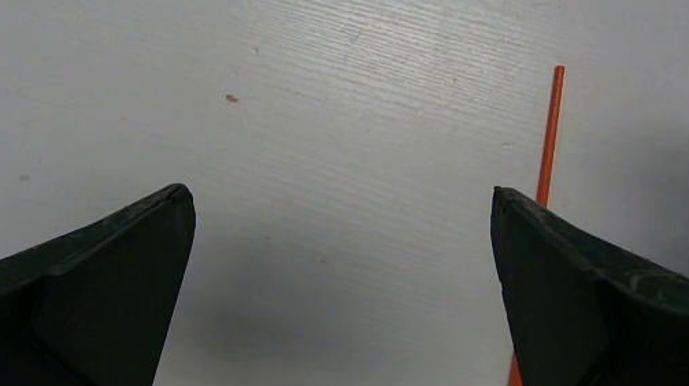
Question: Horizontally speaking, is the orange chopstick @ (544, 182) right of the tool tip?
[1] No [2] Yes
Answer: [2]

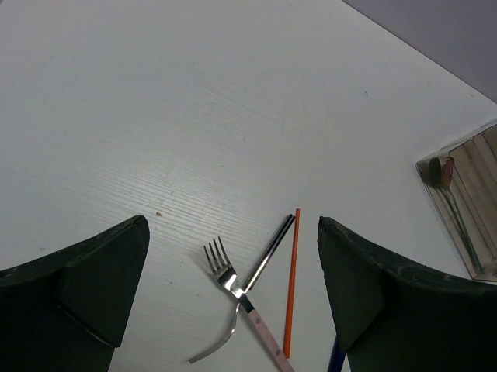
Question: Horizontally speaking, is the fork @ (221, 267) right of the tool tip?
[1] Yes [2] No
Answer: [2]

